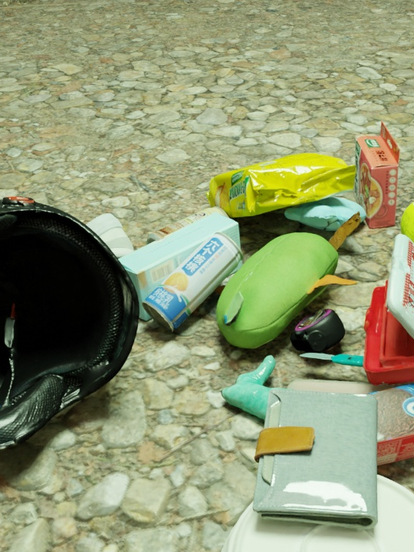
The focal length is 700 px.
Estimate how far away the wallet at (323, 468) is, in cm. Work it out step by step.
Opposite edges: (316, 391), (316, 522)
True size ~ 11.3 cm
Size in pixels = 522 - 391 = 131 px
Distance from the camera = focal length * true size / size in pixels = 700 * 11.3 / 131 = 60.4 cm
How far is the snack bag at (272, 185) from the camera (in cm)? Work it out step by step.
Opposite edges: (208, 201), (354, 165)
True size ~ 22.2 cm
Size in pixels = sqrt((354 - 208)**2 + (201 - 165)**2) = 150 px
Distance from the camera = focal length * true size / size in pixels = 700 * 22.2 / 150 = 103.6 cm
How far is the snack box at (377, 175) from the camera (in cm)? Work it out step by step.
Opposite edges: (381, 122), (379, 228)
True size ~ 16.2 cm
Size in pixels = sqrt((381 - 379)**2 + (228 - 122)**2) = 106 px
Distance from the camera = focal length * true size / size in pixels = 700 * 16.2 / 106 = 107.0 cm
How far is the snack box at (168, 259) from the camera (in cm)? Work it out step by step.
Opposite edges: (138, 306), (238, 224)
True size ~ 17.3 cm
Size in pixels = sqrt((238 - 138)**2 + (306 - 224)**2) = 129 px
Distance from the camera = focal length * true size / size in pixels = 700 * 17.3 / 129 = 93.9 cm
